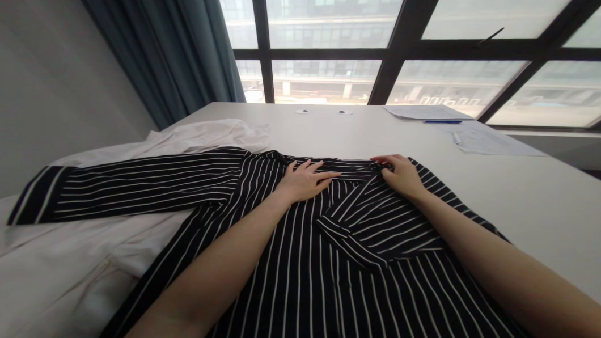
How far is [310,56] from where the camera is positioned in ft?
3.694

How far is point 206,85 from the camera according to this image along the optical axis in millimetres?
1065

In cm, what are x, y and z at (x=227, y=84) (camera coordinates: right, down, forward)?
(-45.5, -70.6, 102.8)

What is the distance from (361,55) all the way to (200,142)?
128.1 centimetres

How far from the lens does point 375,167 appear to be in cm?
43.7

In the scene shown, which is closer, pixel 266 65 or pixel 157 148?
pixel 157 148

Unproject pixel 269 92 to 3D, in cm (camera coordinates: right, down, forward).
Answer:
(-23.4, -75.5, 124.6)

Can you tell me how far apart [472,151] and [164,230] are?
2.553ft

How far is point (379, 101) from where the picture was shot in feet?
4.106

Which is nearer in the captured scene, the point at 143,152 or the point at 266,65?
the point at 143,152

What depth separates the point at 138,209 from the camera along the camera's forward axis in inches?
10.08

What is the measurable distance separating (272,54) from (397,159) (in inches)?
47.84

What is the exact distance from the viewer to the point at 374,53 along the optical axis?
1054mm

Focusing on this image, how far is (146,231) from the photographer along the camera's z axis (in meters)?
0.250

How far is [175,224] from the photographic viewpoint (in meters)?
0.271

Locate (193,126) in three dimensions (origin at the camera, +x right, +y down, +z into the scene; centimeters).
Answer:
(-28.3, -15.2, 44.3)

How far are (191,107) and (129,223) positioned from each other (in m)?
1.215

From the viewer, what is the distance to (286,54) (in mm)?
1059

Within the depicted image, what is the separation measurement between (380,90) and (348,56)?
0.361 m

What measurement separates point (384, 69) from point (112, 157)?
1453mm

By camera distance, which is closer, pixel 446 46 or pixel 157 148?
pixel 157 148
